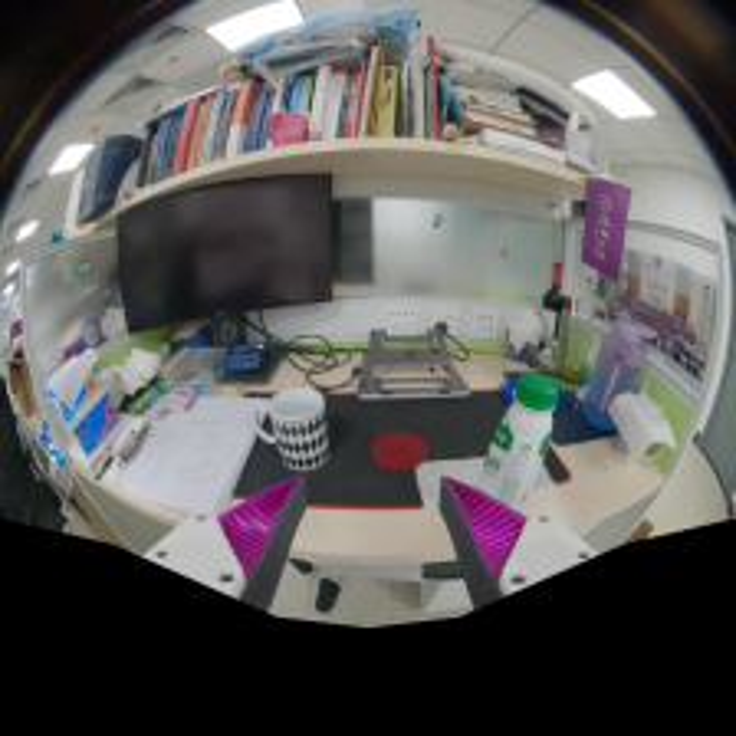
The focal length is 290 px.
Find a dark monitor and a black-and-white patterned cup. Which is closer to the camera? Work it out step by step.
Dark monitor: pixel (225, 251), depth: about 56.0 cm
Black-and-white patterned cup: pixel (294, 428), depth: about 35.7 cm
Compare the depths: 35.7 < 56.0
Closer to the camera: black-and-white patterned cup
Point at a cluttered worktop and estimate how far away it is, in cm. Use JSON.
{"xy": [395, 501], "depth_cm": 34.4}
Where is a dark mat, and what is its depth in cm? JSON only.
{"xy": [356, 474], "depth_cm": 38.8}
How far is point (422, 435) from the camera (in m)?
0.47
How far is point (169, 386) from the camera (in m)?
0.55
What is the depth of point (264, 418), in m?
0.50
